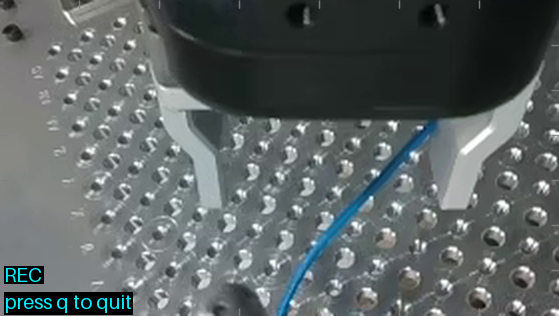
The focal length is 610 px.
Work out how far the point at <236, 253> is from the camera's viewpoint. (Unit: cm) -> 27.0
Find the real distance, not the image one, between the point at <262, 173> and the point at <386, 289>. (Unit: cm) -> 8.1
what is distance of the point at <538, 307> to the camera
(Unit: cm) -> 23.8
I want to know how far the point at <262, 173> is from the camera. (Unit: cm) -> 29.0
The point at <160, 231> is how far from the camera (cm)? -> 28.2
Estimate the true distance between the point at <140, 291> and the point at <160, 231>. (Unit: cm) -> 2.9
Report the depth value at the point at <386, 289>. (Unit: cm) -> 25.1
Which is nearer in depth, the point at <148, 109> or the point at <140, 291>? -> point at <140, 291>
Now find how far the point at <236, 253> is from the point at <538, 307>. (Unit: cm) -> 12.6
